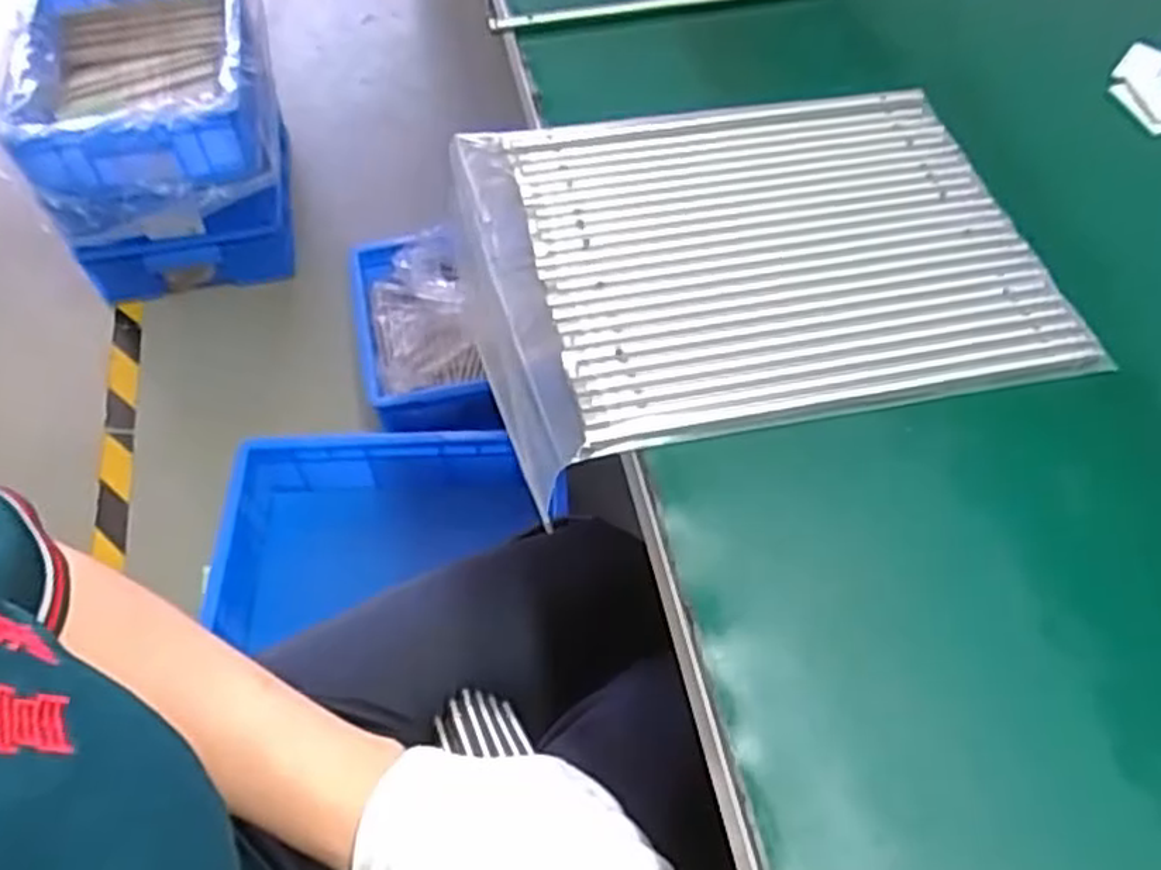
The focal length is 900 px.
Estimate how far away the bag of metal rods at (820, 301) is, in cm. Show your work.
Edges: (480, 357), (1012, 221)
Real span: about 25.2 cm
Apparent span = sqrt((1012 - 480)^2 + (357 - 221)^2) = 549 px
Depth = focal length * real span / apparent span = 900 * 25.2 / 549 = 41.3 cm
